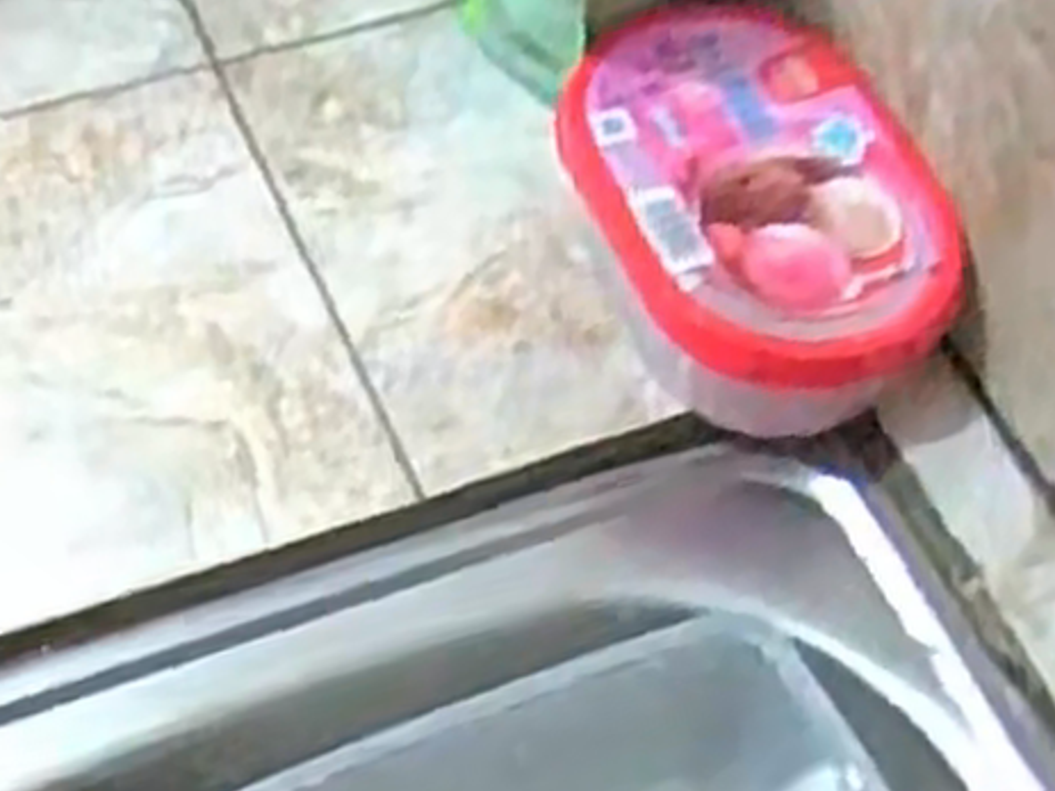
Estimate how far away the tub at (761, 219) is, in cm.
58.1
